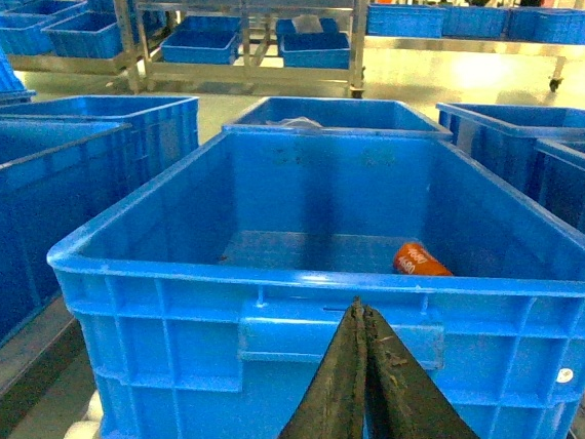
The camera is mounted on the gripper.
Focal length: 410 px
depth of the spot at pixel x=289, y=312
In cm, please. Round it.
Maybe 21 cm.
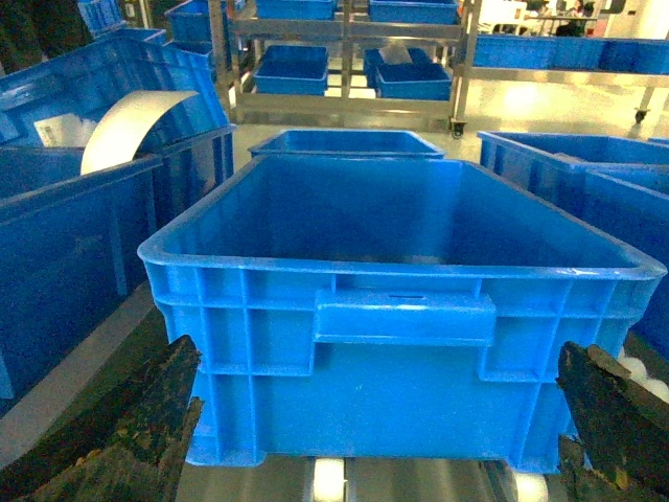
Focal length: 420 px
depth of the white curved sheet at x=131, y=126
In cm, please. Round it.
Maybe 57 cm.
